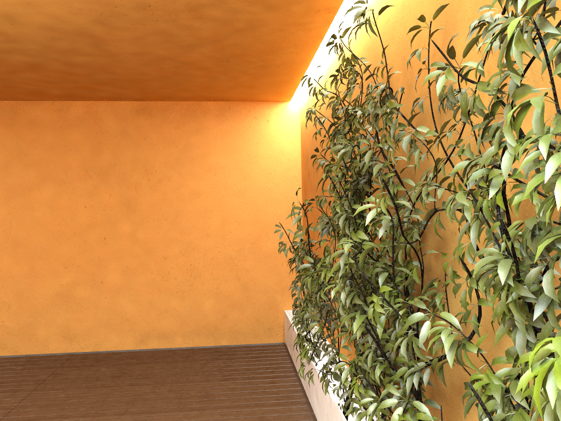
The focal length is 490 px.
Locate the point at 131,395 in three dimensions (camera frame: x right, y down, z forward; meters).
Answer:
(-1.34, 1.66, 4.35)

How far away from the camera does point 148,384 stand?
4621 mm

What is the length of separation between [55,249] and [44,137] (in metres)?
1.33

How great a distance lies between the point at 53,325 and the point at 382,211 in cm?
506

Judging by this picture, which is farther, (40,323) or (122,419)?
(40,323)

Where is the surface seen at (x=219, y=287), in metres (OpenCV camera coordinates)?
(-0.74, 0.95, 5.97)

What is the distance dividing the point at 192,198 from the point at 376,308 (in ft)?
15.5

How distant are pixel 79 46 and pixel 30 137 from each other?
2.29m

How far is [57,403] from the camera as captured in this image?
13.8 ft

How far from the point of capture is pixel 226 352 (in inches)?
221

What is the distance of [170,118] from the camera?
592 cm

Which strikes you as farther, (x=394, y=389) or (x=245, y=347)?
(x=245, y=347)

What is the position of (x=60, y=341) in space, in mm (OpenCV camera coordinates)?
(-2619, 1562, 5784)

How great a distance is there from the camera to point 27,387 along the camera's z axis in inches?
182

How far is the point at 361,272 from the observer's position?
5.25ft

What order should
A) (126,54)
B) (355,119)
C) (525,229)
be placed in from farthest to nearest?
1. (126,54)
2. (355,119)
3. (525,229)

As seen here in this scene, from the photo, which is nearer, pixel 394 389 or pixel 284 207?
pixel 394 389

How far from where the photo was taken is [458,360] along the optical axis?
1.54 meters

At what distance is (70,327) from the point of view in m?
5.79

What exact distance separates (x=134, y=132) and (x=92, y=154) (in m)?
0.56

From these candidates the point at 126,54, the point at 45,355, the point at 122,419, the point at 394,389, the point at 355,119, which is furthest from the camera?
the point at 45,355

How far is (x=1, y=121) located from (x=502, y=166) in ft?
19.8

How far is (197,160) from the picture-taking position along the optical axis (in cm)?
595
